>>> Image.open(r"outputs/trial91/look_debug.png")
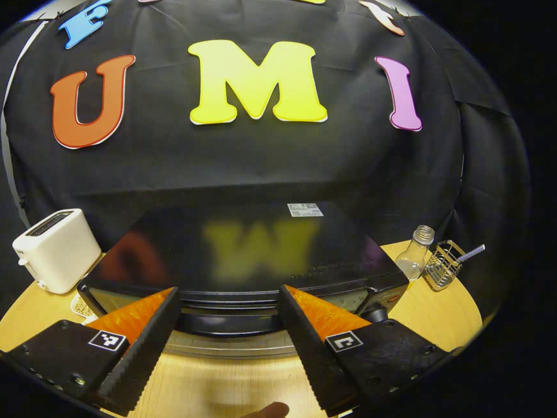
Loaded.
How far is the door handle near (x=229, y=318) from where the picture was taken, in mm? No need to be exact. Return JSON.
{"estimate_mm": 130}

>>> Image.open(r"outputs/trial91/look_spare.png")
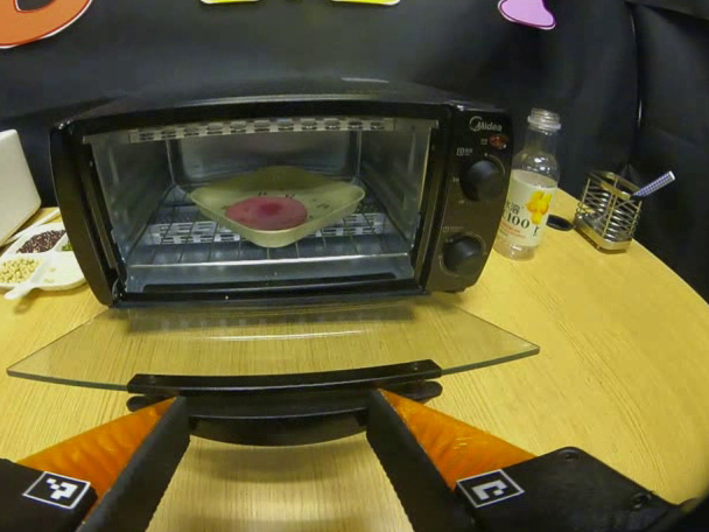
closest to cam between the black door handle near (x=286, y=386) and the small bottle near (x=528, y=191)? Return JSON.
{"estimate": "black door handle"}

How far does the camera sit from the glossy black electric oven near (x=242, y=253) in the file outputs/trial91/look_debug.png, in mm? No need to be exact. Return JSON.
{"estimate_mm": 188}

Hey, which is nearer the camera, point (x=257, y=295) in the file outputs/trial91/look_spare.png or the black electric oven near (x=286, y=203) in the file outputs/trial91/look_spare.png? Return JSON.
{"estimate": "point (x=257, y=295) in the file outputs/trial91/look_spare.png"}

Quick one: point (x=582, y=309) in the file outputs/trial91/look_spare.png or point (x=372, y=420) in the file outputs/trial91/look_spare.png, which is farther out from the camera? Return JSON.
{"estimate": "point (x=582, y=309) in the file outputs/trial91/look_spare.png"}

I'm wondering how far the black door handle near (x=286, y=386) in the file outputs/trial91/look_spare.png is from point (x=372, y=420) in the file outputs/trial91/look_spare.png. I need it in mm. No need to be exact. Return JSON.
{"estimate_mm": 40}

